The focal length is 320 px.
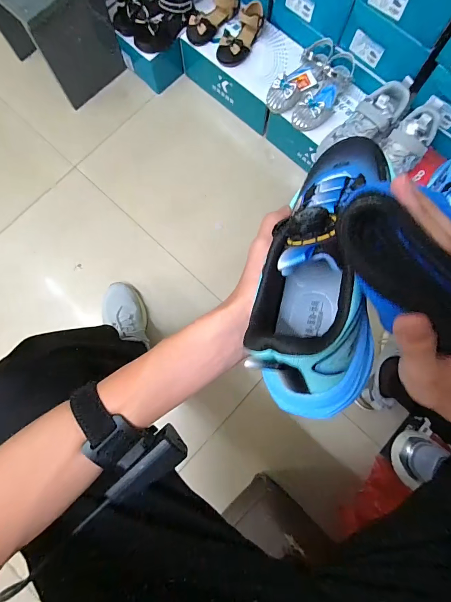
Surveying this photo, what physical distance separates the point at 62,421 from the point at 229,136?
3.181ft

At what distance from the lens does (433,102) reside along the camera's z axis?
726mm

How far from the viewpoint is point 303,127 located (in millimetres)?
821

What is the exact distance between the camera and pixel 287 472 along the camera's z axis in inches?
32.30

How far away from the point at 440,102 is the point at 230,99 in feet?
1.757

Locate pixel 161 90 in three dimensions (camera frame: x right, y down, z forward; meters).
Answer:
(-0.192, -0.636, 0.968)

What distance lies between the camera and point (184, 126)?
1.007 meters

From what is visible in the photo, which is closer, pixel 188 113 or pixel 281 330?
pixel 281 330

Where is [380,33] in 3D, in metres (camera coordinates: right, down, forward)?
(0.353, -0.608, 0.729)

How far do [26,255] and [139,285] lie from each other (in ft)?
1.068

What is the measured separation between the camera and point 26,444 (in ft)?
0.774

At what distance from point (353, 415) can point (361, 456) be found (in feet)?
0.340

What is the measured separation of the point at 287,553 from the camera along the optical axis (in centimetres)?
47.4

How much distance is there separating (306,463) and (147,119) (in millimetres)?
1089

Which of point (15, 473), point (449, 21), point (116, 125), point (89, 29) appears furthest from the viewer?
point (116, 125)

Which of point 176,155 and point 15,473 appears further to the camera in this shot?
point 176,155

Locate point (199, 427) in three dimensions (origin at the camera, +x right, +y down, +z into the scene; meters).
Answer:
(-0.066, 0.324, 0.819)

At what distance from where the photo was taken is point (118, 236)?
2.984 feet

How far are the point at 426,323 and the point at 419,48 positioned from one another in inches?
32.54

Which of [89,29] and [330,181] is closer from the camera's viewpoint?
[330,181]

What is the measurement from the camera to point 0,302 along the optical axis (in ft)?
2.872

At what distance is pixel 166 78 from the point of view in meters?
0.954

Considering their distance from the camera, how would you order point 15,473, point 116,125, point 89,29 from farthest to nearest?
point 116,125
point 89,29
point 15,473
